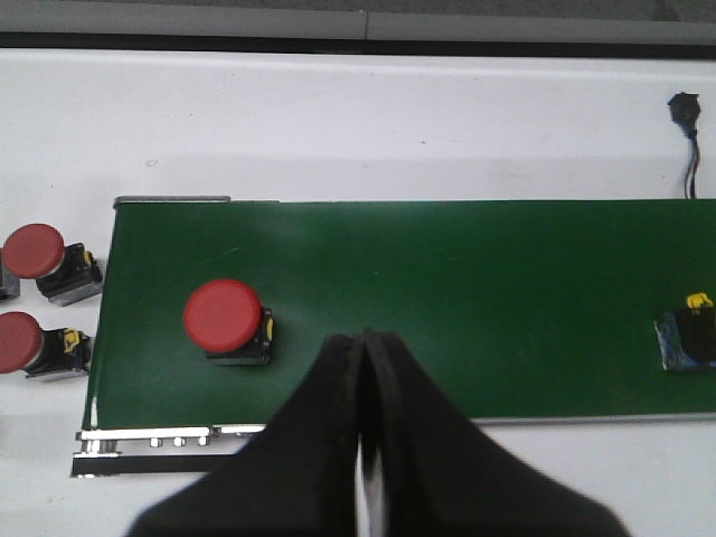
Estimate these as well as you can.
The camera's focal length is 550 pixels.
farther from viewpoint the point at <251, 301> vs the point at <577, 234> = the point at <577, 234>
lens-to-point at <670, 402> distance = 13 inches
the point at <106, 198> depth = 18 inches
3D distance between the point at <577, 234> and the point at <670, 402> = 5 inches
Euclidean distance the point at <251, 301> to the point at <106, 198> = 8 inches
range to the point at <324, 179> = 18 inches
